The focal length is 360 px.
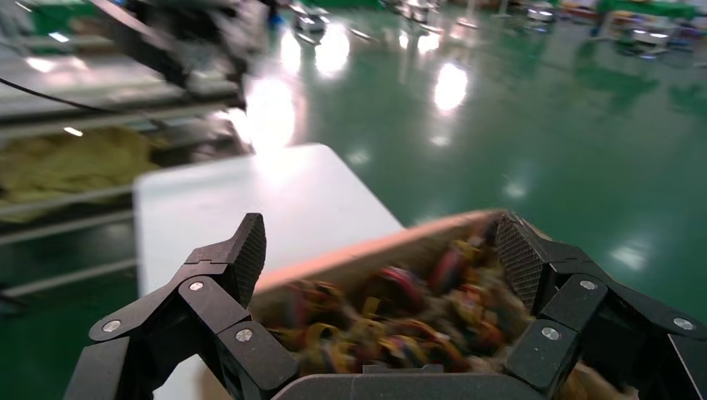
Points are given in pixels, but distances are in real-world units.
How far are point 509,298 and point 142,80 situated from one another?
3.977 feet

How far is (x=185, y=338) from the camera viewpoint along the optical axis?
9.8 centimetres

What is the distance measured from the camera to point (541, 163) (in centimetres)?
247.1

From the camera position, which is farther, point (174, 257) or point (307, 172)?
point (307, 172)

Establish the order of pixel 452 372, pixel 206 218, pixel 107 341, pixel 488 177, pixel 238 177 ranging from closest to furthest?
pixel 107 341 → pixel 452 372 → pixel 206 218 → pixel 238 177 → pixel 488 177

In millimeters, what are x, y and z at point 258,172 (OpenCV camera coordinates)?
(-276, -91, 1025)

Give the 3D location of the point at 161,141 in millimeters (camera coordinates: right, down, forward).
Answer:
(-899, -292, 1672)

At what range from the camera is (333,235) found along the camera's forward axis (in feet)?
2.71

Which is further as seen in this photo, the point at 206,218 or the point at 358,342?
the point at 206,218

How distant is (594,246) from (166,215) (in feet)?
6.36

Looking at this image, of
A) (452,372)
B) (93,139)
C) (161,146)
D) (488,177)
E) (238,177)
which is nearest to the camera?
(452,372)

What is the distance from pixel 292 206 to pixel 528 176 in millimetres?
1928

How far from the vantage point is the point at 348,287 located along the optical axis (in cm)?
43.4

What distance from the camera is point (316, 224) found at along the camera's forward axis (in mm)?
856

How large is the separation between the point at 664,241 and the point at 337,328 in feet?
7.33

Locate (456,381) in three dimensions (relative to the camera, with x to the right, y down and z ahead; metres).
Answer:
(0.018, 0.032, 0.064)

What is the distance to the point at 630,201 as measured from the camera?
7.081 ft

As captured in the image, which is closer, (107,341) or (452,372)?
(107,341)

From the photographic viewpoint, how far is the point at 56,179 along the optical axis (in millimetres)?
1145

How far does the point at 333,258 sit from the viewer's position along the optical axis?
1.428ft

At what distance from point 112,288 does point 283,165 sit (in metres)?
0.93

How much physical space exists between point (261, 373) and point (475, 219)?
461 mm

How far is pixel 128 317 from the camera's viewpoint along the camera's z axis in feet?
0.29
